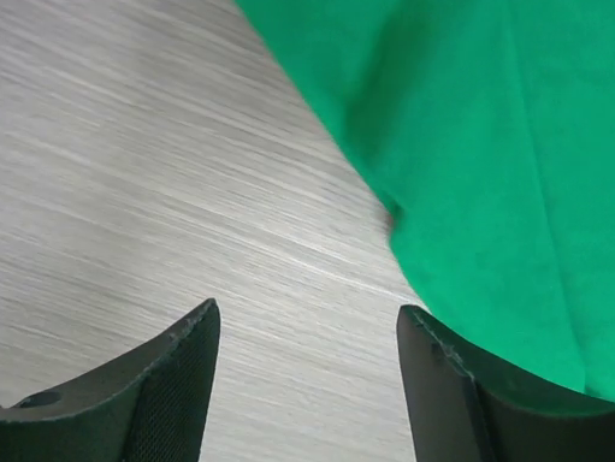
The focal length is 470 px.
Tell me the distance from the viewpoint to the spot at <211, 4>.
approx. 200mm
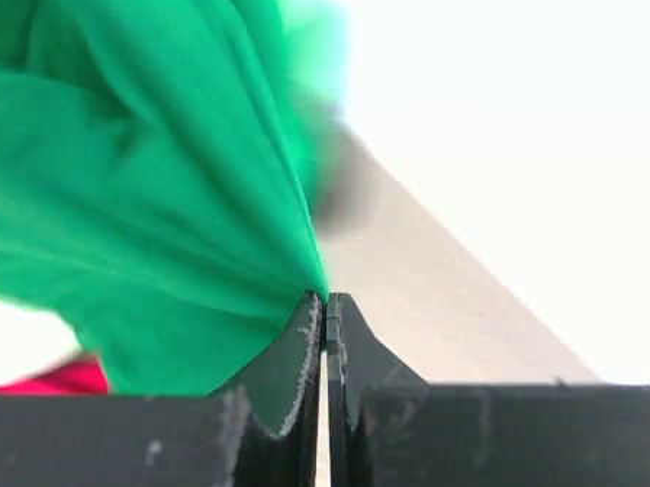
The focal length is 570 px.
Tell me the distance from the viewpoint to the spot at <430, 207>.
approx. 537mm
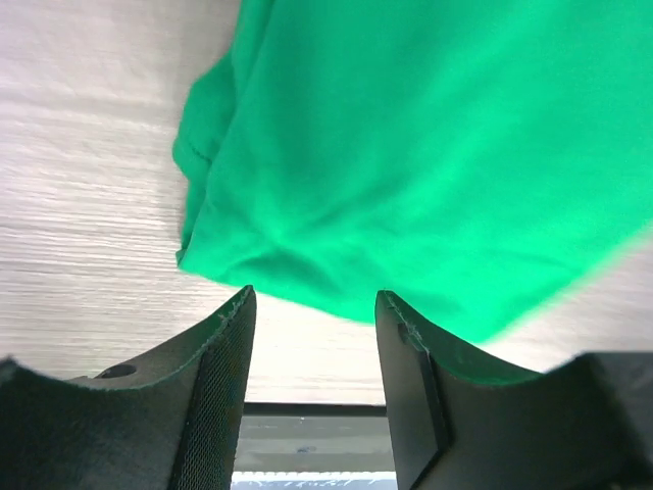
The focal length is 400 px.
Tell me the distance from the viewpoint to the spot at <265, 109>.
approx. 160mm
